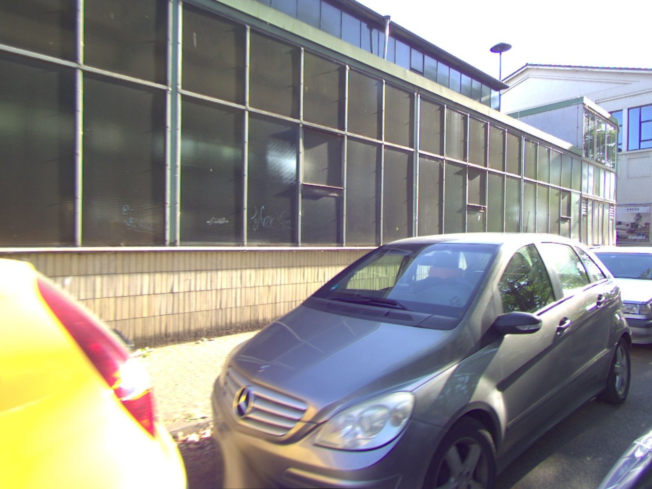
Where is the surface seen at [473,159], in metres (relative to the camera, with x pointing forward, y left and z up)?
(9.74, -3.54, 1.96)

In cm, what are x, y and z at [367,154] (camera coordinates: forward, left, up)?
(744, -77, 160)

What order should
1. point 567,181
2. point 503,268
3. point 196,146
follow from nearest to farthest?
point 503,268 → point 196,146 → point 567,181

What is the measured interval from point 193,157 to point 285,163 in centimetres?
142

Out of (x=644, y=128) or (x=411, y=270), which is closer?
(x=411, y=270)

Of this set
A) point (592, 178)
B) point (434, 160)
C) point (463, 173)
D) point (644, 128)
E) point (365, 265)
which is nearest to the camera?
point (365, 265)

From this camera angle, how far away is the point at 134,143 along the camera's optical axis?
478cm

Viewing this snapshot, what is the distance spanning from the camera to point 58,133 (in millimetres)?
4250

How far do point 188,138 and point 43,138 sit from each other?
1.57 metres

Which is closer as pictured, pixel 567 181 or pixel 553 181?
pixel 553 181

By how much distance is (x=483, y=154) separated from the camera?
1005cm

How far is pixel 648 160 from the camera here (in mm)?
25609

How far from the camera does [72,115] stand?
4357 mm

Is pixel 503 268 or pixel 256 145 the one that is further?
pixel 256 145

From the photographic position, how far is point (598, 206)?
625 inches

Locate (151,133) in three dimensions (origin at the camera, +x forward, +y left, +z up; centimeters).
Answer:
(490, 212, 131)

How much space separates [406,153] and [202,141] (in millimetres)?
4266

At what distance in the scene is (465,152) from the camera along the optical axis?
9626mm

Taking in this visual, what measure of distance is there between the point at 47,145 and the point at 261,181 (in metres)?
2.60

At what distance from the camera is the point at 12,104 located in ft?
13.2

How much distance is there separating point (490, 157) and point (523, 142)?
1.91m

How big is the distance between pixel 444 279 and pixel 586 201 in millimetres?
13992

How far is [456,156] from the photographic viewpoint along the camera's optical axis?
30.7 ft
